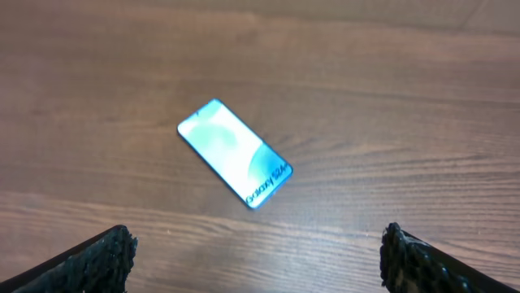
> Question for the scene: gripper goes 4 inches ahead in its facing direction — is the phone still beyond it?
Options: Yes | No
Yes
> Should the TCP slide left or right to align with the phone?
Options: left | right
left
